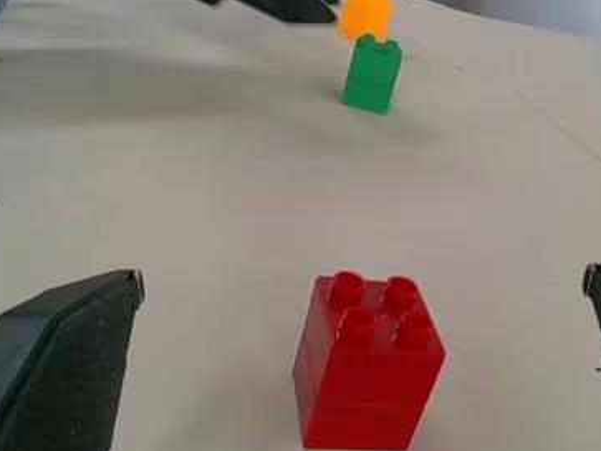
Prompt: In this picture, how far from the camera is point (389, 7)?
Response: Roughly 56.7 cm.

Prompt: From this vantage point, how far off is point (514, 130)?
Response: About 45.8 cm from the camera.

Prompt: How far is point (389, 7) away from point (333, 377)?
Response: Around 46.4 cm.

